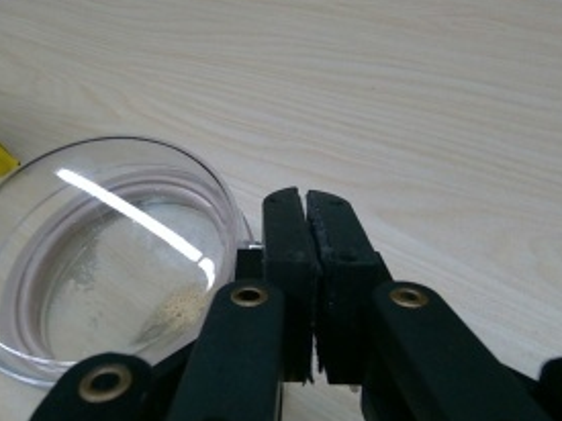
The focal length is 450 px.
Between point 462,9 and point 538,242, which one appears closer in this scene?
point 538,242

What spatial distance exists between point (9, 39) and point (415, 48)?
38.8 centimetres

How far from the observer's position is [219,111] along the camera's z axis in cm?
31.6

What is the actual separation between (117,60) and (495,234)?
1.058ft

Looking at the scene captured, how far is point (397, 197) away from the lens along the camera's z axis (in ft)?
0.823

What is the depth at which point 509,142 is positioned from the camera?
0.863 feet

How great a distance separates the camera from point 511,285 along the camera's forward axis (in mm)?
212

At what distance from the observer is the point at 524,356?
0.193m

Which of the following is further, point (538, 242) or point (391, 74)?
point (391, 74)

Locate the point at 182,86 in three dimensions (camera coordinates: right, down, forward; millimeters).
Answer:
(-76, -96, 339)

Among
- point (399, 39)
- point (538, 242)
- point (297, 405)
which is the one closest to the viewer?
point (297, 405)

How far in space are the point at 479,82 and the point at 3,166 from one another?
12.96 inches

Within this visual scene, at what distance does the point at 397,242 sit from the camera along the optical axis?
23.4 centimetres

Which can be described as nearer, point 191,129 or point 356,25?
point 191,129

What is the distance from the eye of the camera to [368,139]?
0.280 meters

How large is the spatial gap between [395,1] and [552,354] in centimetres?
29.7

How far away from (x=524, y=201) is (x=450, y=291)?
0.069 m

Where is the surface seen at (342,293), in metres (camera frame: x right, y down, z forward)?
(0.011, 0.014, 0.078)

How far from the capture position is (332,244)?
0.275ft

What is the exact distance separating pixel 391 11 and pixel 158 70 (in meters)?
0.197

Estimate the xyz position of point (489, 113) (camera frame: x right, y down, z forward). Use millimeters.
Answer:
(130, -61, 279)

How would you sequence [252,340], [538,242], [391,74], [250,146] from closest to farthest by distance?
[252,340]
[538,242]
[250,146]
[391,74]

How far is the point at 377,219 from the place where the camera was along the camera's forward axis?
24.3cm
